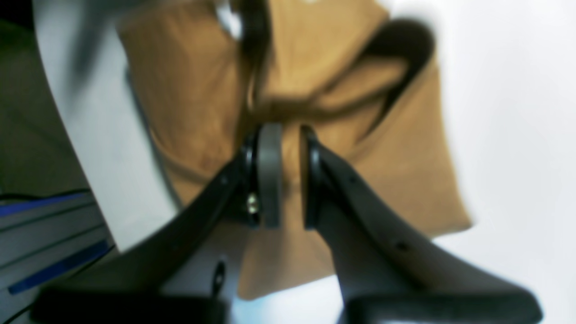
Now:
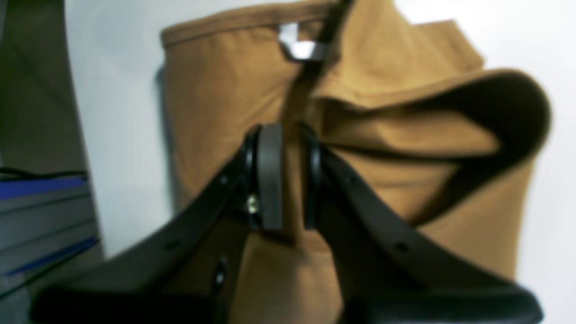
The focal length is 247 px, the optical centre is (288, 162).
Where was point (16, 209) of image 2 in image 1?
[26, 222]
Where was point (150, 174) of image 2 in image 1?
[137, 157]
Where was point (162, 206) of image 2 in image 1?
[153, 183]
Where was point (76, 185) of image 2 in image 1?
[80, 197]
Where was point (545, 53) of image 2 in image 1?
out of view
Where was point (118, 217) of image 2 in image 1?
[116, 200]
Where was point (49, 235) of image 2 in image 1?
[61, 243]
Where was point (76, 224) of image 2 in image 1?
[85, 232]
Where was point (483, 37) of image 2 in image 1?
out of view
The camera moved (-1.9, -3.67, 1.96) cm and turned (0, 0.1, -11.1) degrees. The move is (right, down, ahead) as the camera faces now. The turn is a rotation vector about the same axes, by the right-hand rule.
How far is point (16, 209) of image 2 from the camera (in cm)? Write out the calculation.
Same point in image 1: (26, 222)
Lens distortion: too large to triangulate
Depth by eye ≈ 23.4 cm
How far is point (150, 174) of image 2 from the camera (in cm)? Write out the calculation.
Same point in image 1: (137, 157)
Lens distortion: small
Without the rotation = (137, 157) rotated by (0, -0.1, 11.1) degrees = (140, 128)
Parallax in y = 128 - 174 = -46 px
Pixels from centre = 128 - 162 = -34 px
Depth = (focal length * move down - pixels from centre * move ahead) / parallax = (247 * (-3.67) - (-34) * 1.96) / (-46) = (-906.49 - (-66.64)) / (-46) = -839.85 / (-46) = 18.3 cm
